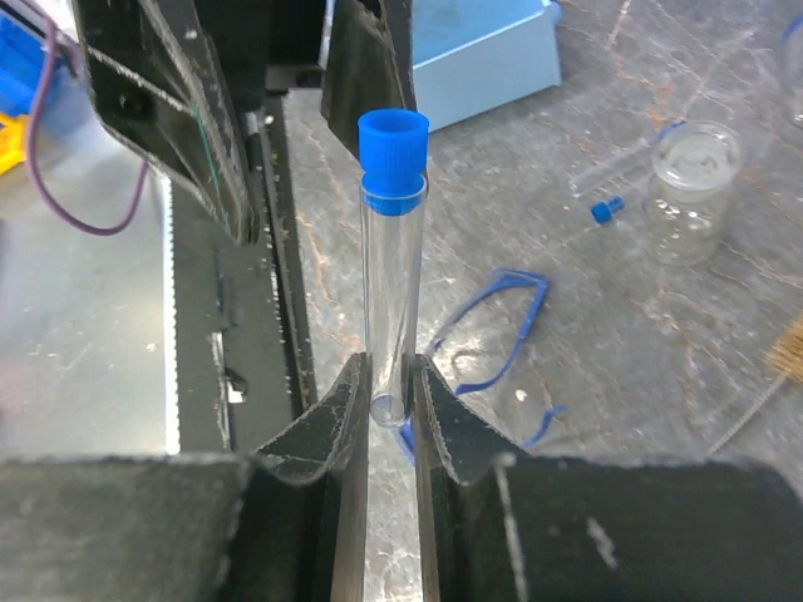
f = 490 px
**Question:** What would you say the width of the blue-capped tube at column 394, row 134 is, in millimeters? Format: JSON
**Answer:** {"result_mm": 12}

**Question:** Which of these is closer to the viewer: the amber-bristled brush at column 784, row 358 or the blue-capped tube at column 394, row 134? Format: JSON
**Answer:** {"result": "blue-capped tube"}

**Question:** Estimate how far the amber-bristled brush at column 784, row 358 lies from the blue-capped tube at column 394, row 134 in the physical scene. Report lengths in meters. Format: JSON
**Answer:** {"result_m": 0.273}

